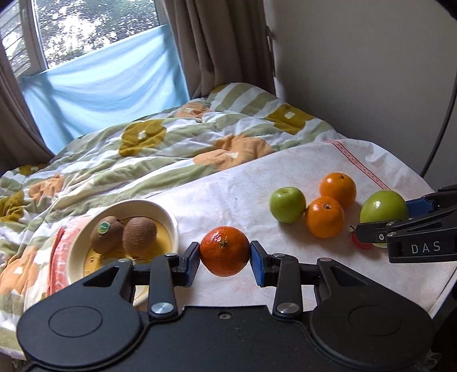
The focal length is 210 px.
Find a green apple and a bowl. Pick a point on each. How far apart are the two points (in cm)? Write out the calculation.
Green apple: pixel (288, 202), depth: about 28.0 cm
Bowl: pixel (130, 208), depth: about 34.1 cm
Gap across the image: about 24.7 cm
Depth gap = 34.1 - 28.0 = 6.1 cm
Distance = sqrt(gap across the image^2 + depth gap^2) = sqrt(24.7^2 + 6.1^2) = 25.4 cm
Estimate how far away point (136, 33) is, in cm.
101.0
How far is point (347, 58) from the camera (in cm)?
70.2
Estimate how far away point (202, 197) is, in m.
0.37
